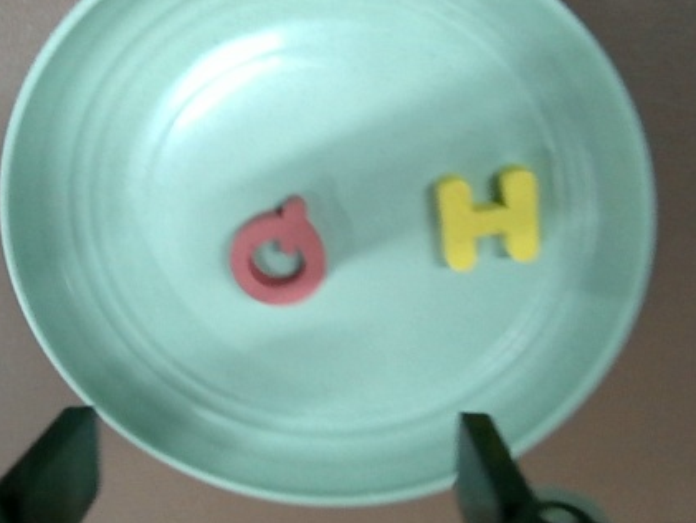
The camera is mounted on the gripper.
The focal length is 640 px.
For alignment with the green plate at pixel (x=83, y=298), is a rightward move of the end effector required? No.
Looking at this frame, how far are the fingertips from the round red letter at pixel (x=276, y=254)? 7.3 centimetres.
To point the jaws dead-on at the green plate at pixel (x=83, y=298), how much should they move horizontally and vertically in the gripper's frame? 7.3 centimetres left and 2.4 centimetres up.
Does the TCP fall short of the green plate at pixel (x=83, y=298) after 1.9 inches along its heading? Yes.
